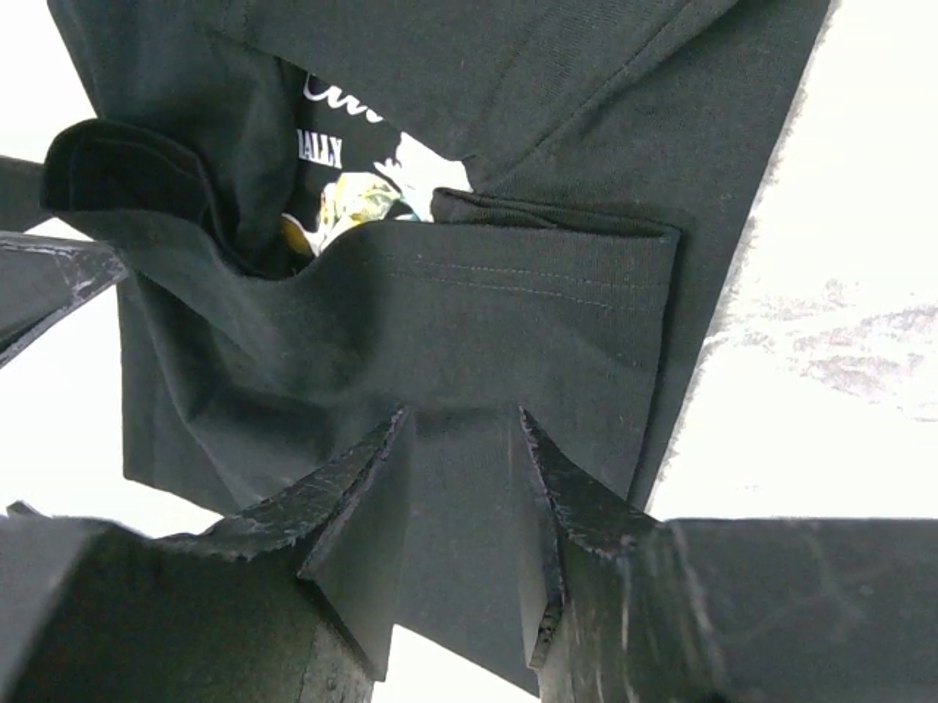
the black cloth at (x=610, y=125) L-R distance from jaws: 4.0 centimeters to the right.
L/R of the black t-shirt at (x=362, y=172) w.r.t. gripper: Left.
gripper advance to level with the black t-shirt: 10.1 centimeters.
forward gripper travel left to the black cloth at (x=610, y=125): 6.5 centimeters.
